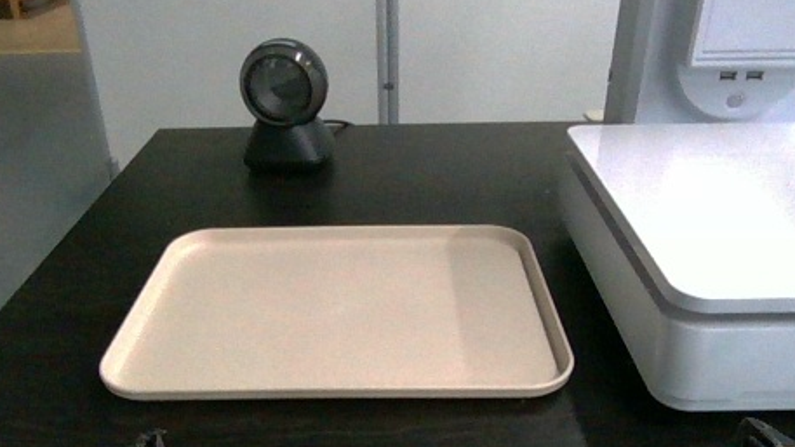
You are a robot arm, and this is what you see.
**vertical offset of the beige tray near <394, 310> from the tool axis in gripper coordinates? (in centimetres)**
down by 20.5cm

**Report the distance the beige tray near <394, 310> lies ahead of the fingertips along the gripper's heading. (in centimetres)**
35.4cm

